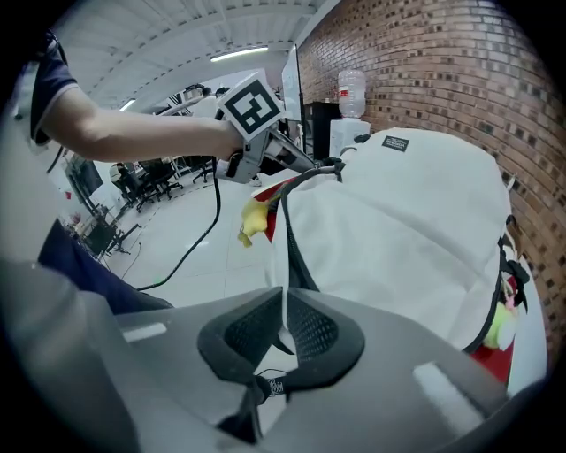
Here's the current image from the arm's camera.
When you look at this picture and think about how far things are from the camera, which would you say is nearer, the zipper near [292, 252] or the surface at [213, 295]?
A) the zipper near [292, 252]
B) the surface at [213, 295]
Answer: A
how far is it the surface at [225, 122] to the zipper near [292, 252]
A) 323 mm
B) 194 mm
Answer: B
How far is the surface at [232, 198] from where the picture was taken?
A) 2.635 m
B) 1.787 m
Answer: B
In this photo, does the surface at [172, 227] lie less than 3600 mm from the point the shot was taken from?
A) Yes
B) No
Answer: A
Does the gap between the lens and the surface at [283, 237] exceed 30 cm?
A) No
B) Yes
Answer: A
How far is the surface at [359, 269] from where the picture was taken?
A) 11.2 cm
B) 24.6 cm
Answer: A
